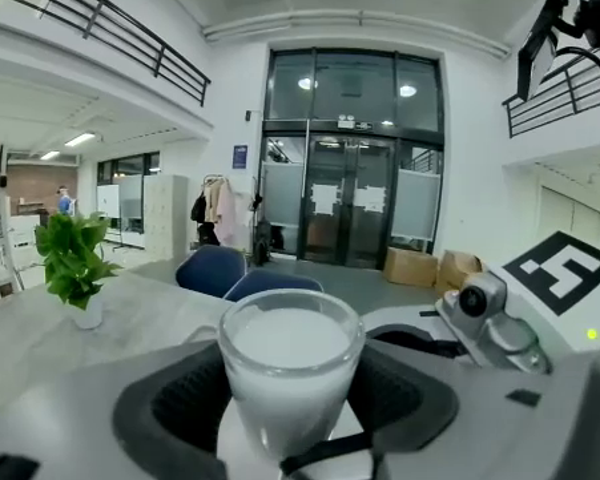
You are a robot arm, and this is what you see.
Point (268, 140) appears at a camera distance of 12.4 feet.
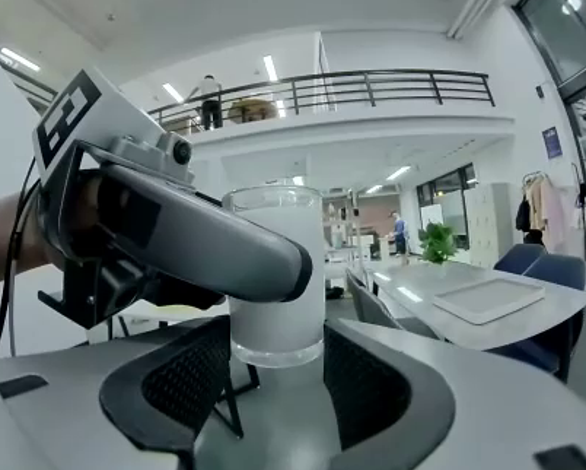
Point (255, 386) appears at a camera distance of 4.8 feet.
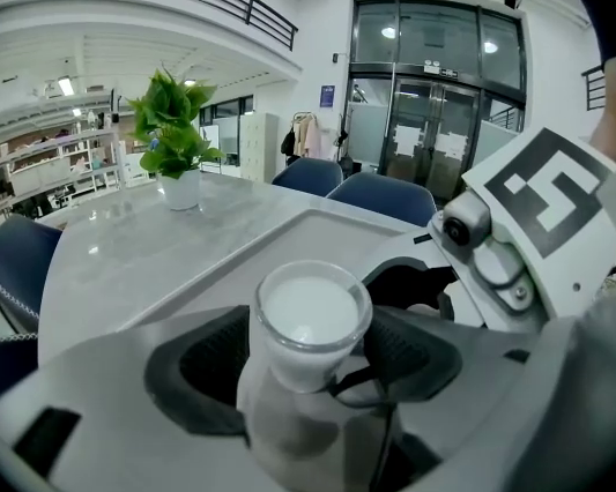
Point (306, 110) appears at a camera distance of 10.0 feet.
